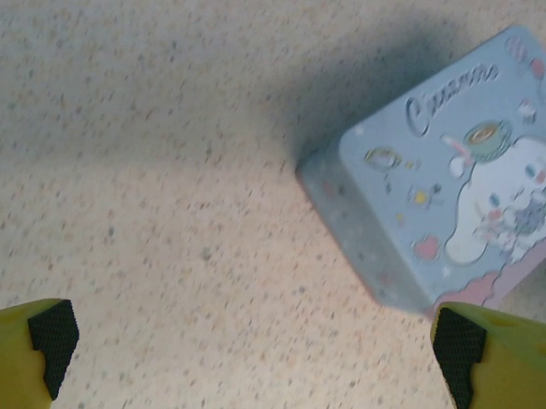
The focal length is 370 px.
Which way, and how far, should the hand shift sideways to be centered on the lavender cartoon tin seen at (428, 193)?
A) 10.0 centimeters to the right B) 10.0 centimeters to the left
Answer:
A)
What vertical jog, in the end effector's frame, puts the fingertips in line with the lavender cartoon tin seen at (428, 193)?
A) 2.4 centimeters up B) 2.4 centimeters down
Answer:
B)
